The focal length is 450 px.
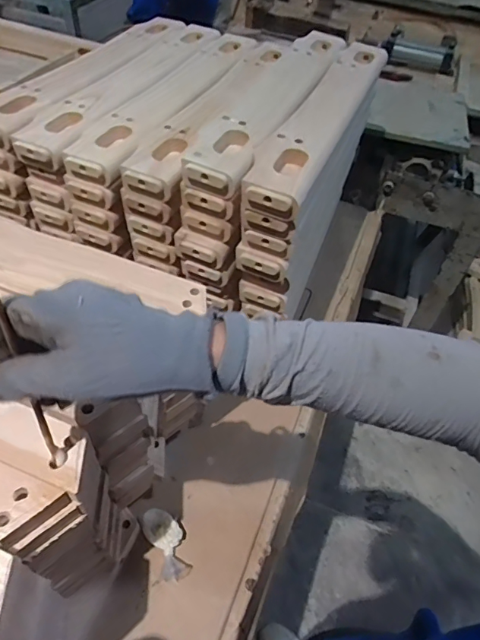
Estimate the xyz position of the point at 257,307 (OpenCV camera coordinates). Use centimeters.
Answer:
(2.2, -1.6, 58.9)

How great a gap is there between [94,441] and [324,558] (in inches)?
43.22

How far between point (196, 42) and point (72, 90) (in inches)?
10.97

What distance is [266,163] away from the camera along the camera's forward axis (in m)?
0.48

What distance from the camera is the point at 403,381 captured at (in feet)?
0.89

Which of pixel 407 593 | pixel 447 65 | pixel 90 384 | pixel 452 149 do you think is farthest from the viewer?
pixel 447 65

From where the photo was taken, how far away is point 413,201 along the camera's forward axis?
3.369ft

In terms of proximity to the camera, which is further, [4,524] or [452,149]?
[452,149]

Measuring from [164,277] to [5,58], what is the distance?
1.25 metres

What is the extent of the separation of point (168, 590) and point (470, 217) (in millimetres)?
950

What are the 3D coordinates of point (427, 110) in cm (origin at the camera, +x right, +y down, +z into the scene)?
(41.1, -45.8, 98.0)

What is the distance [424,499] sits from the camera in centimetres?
134.8

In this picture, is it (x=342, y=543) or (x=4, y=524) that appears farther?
(x=342, y=543)

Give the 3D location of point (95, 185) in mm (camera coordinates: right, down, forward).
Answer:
(-172, -160, 532)

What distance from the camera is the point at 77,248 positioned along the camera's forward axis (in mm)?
474

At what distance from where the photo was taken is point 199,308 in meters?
0.43

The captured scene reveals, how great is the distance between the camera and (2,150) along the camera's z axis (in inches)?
22.22

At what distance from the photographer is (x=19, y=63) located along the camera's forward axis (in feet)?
4.29

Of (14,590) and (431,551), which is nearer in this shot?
(14,590)

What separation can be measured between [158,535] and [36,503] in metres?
0.24

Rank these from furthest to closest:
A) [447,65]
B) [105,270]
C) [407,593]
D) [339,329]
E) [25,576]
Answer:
[447,65]
[407,593]
[105,270]
[25,576]
[339,329]

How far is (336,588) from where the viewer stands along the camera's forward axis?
1.20 m

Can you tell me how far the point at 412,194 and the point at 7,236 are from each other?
858 mm
